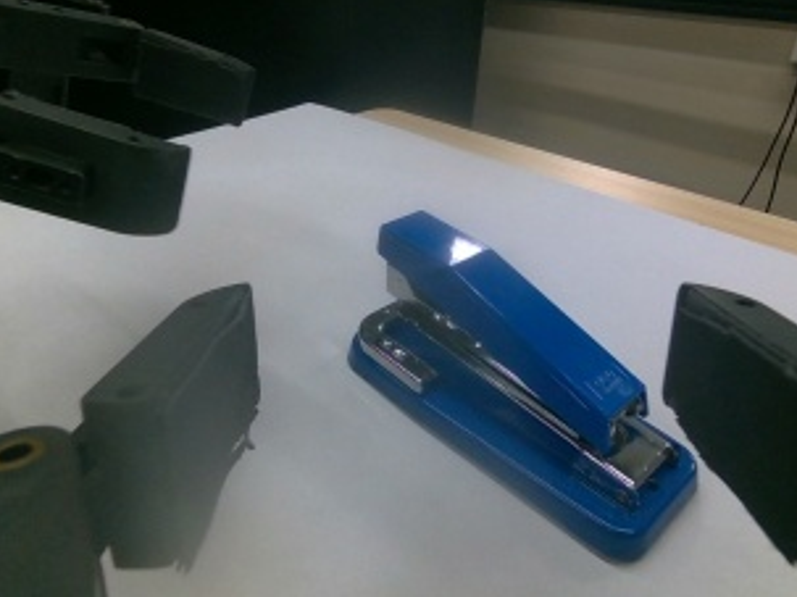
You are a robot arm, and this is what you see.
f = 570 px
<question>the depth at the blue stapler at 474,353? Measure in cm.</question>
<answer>20.5</answer>
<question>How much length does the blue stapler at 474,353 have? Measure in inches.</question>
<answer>5.0</answer>
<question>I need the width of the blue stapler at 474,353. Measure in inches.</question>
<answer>2.3</answer>
